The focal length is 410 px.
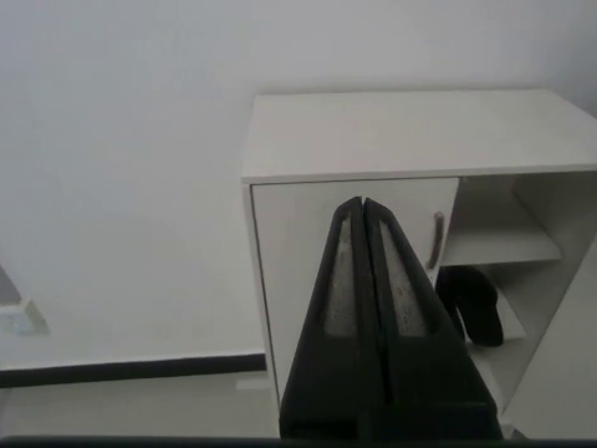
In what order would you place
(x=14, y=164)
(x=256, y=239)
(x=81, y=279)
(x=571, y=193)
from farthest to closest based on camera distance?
1. (x=81, y=279)
2. (x=14, y=164)
3. (x=571, y=193)
4. (x=256, y=239)

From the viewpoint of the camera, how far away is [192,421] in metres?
0.906

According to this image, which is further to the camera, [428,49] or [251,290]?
[251,290]

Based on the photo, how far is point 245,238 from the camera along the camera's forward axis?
29.73 inches

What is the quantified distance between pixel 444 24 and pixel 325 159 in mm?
305

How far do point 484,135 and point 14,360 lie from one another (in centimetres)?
104.3

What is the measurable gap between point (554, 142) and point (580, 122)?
88mm

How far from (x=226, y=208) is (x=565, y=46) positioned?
22.86 inches

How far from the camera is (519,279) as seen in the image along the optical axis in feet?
2.300

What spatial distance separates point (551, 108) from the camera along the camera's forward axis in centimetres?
53.5

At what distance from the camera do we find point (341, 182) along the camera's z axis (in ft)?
1.322

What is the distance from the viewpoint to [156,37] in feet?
1.837

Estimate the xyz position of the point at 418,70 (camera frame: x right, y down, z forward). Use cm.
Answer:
(17.6, -22.4, 58.9)

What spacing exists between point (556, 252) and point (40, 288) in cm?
90.7

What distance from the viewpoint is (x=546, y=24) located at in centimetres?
55.6

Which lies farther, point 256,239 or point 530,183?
point 530,183

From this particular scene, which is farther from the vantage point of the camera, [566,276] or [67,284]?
[67,284]

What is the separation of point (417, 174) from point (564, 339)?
396 mm

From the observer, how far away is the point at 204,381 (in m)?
0.967

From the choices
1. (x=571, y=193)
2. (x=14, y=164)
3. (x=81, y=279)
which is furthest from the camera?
(x=81, y=279)

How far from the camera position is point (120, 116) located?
62.1cm

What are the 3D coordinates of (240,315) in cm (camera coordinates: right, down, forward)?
(-12.0, 19.4, 87.8)

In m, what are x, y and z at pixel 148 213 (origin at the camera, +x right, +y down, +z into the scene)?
(-0.253, -0.018, 0.720)
